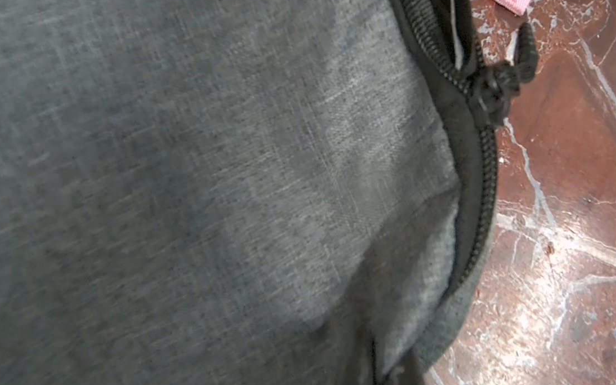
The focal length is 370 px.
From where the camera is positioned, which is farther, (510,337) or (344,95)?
(510,337)

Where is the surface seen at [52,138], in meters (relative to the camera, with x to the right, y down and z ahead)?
(-0.059, -0.013, 0.101)

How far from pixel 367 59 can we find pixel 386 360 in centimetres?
6.4

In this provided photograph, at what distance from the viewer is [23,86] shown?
0.330ft

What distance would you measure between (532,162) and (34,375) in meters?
0.188

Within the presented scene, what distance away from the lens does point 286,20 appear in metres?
0.092

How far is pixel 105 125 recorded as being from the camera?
0.330 ft

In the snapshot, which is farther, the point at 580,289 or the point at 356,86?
the point at 580,289

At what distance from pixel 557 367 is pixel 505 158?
0.088 m

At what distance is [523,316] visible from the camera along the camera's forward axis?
0.522 ft

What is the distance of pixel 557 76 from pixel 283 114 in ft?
0.524

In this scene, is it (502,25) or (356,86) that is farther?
(502,25)

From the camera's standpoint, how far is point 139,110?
0.099m

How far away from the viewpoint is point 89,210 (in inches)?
4.04

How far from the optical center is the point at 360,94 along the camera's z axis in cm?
9.1

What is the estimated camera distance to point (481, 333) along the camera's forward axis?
0.529 feet

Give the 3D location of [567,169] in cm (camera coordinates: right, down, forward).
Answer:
(12.7, -0.9, 16.3)
